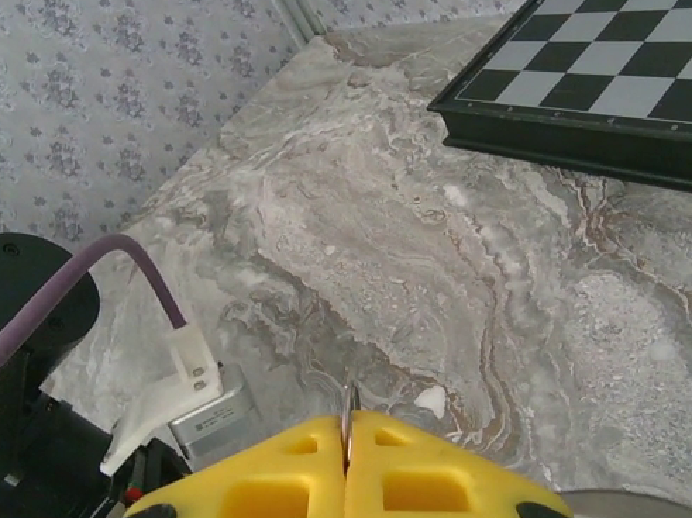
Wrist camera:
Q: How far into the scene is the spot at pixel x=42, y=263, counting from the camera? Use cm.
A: 23cm
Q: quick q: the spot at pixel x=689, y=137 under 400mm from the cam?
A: yes
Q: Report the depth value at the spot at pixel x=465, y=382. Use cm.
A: 33cm
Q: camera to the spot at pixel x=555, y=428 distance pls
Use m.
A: 0.29m
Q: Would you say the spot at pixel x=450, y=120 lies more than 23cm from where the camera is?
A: yes
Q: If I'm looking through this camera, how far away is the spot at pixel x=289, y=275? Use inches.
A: 19in
